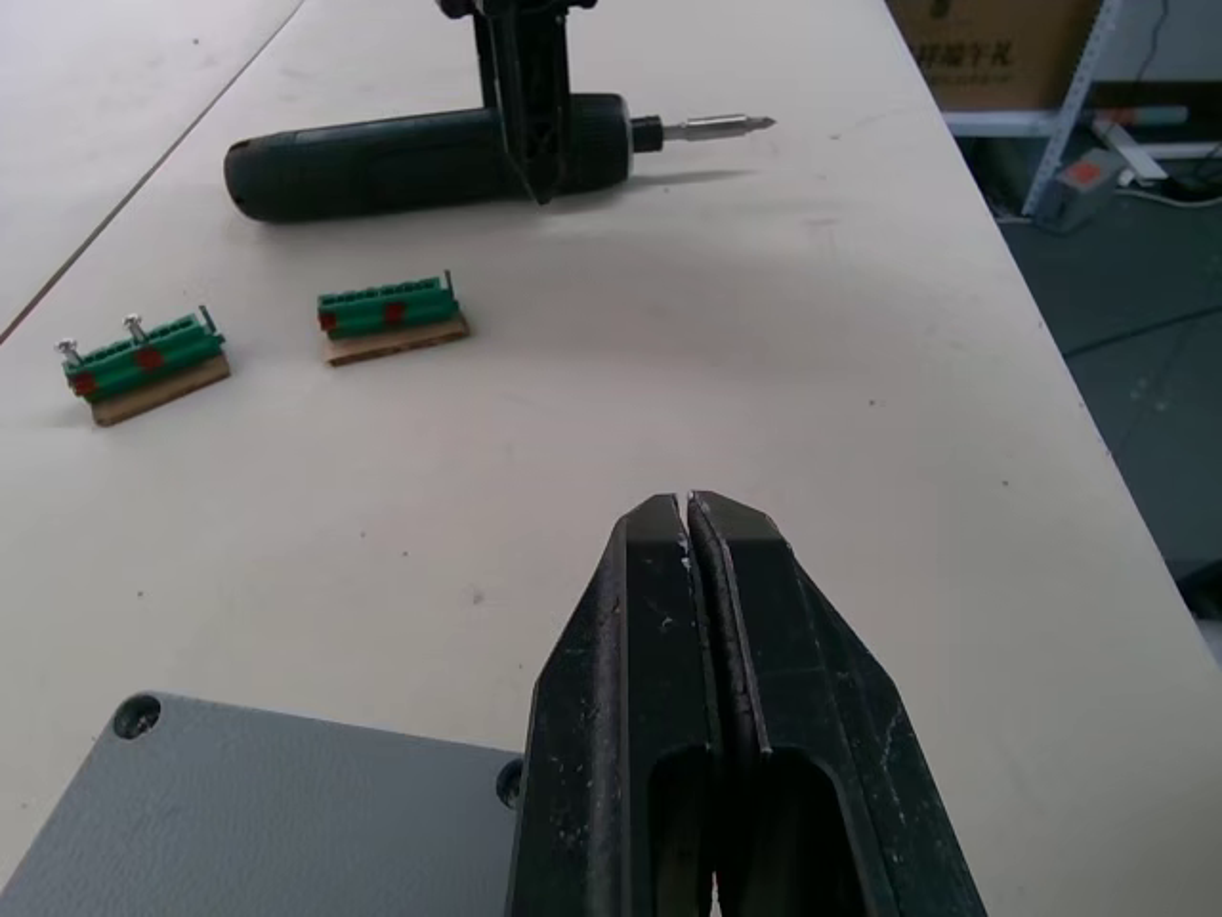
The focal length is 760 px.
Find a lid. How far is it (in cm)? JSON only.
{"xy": [270, 805], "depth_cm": 11.6}
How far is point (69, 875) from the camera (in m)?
0.110
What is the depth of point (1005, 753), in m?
0.171
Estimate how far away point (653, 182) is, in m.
0.341
